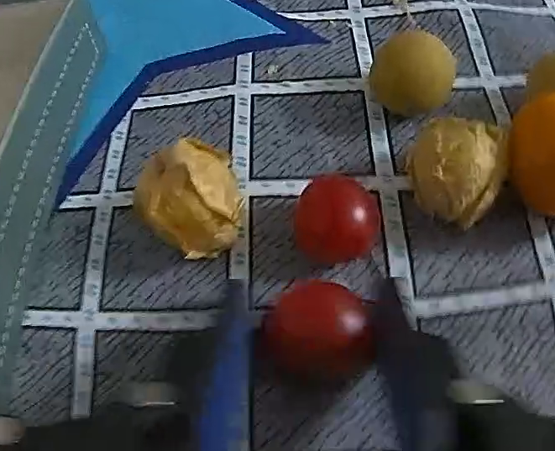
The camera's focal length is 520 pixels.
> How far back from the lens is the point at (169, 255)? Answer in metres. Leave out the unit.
0.143
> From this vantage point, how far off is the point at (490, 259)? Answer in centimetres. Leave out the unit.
13.2
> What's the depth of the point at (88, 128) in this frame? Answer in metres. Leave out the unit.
0.170
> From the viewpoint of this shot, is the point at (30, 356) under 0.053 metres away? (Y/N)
N
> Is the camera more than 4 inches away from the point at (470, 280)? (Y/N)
Y
